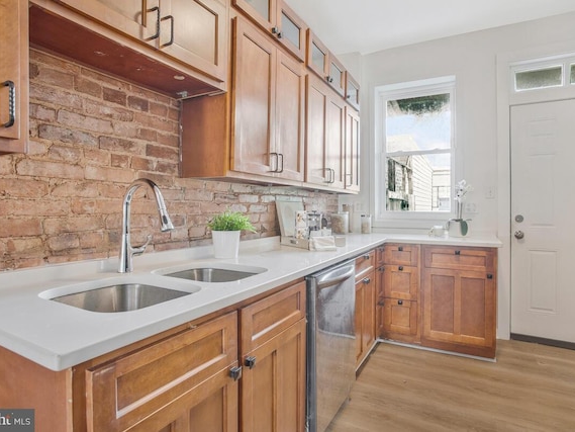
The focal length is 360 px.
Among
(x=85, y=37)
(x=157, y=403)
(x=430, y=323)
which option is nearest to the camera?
(x=157, y=403)

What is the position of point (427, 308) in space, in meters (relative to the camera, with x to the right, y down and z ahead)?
(1.12, 0.73, 2.85)

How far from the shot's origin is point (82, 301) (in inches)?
47.9

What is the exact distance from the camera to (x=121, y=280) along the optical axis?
52.5 inches

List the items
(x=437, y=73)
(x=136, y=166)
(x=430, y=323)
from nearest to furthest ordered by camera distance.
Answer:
(x=136, y=166) < (x=430, y=323) < (x=437, y=73)

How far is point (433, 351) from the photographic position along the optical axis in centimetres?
282

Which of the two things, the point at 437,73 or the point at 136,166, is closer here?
the point at 136,166

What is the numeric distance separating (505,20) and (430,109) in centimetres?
90

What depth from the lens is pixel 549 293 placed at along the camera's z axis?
9.93 feet

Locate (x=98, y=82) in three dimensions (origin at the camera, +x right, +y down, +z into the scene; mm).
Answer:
(-761, -537, 1445)

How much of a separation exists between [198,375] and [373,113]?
130 inches

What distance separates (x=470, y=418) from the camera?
6.40 ft

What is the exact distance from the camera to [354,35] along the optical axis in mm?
3310

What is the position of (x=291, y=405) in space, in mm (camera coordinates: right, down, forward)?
(17, 794, 1506)

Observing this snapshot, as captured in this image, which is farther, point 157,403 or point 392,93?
point 392,93

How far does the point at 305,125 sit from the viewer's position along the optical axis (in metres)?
2.37

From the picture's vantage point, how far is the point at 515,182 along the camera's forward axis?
312 cm

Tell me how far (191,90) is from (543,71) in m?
3.08

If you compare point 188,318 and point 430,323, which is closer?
point 188,318

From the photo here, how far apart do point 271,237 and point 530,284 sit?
233cm

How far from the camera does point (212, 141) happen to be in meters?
1.72

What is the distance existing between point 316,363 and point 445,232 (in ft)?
6.76

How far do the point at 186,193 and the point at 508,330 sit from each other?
2.99 meters
